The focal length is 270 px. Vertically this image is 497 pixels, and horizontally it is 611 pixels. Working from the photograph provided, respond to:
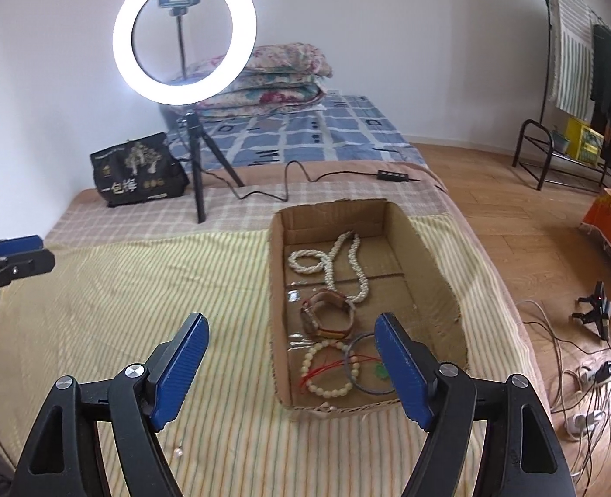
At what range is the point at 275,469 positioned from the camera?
0.178m

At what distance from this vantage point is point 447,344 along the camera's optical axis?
23.0 cm

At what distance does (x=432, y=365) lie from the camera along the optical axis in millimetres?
73

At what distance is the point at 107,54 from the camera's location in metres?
0.566

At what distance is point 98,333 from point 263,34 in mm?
1637

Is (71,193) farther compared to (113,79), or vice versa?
(113,79)

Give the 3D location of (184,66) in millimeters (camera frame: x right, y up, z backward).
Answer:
(-195, 300, -333)

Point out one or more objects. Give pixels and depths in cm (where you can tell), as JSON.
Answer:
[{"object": "strapped watch", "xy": [328, 317], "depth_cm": 29.6}, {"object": "green pendant", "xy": [380, 372]}, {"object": "open cardboard box", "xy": [428, 260], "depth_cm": 27.8}, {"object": "pale bead bracelet", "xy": [330, 370]}, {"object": "long pearl necklace", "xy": [341, 260]}]

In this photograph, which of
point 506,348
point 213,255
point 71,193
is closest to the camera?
point 506,348

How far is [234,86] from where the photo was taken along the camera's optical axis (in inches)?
38.98

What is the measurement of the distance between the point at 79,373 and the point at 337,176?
1.911 ft

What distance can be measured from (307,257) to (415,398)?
0.301 m

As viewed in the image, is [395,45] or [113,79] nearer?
[113,79]

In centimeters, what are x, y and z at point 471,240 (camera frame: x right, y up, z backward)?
(28.9, 1.3, -40.4)

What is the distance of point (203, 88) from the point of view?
359 millimetres

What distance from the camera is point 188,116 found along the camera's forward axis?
40.3 centimetres

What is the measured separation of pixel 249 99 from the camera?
3.388 ft

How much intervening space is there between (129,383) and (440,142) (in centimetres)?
197.3
